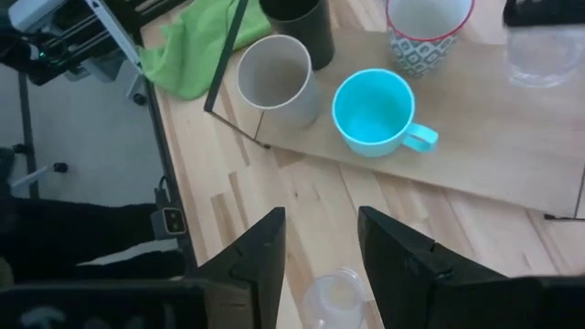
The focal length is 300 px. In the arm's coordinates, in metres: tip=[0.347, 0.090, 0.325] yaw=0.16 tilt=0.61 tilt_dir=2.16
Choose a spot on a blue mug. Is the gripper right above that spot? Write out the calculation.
Blue mug: pixel (372, 106)
Where the gripper would land: (366, 222)
Error right in the image ≈ 0.017 m
Error up in the image ≈ 0.148 m
Image right, in the arm's axes = (cos(yaw), sin(yaw)) = (cos(0.16), sin(0.16)) = (0.987, 0.159)
Image up, in the arm's axes = (-sin(yaw), cos(yaw)) = (-0.159, 0.987)
Move = error right × image right + error up × image up = 0.017 × (0.987, 0.159) + 0.148 × (-0.159, 0.987) = (-0.007, 0.149) m
Goal = tip + move = (0.347, 0.090) + (-0.007, 0.149) = (0.340, 0.239) m
Length of the move = √((-0.007)² + 0.149²) = 0.149 m
Lined up (within 0.02 m)? 0.149 ≥ 0.02, so no
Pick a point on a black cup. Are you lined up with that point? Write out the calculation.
Black cup: pixel (299, 21)
Where the gripper would land: (366, 222)
Error right in the image ≈ -0.053 m
Error up in the image ≈ 0.211 m
Image right, in the arm's axes = (cos(yaw), sin(yaw)) = (cos(0.16), sin(0.16)) = (0.987, 0.159)
Image up, in the arm's axes = (-sin(yaw), cos(yaw)) = (-0.159, 0.987)
Move = error right × image right + error up × image up = -0.053 × (0.987, 0.159) + 0.211 × (-0.159, 0.987) = (-0.086, 0.200) m
Goal = tip + move = (0.347, 0.090) + (-0.086, 0.200) = (0.261, 0.290) m
Length of the move = √((-0.086)² + 0.200²) = 0.218 m
Lined up (within 0.02 m)? 0.218 ≥ 0.02, so no
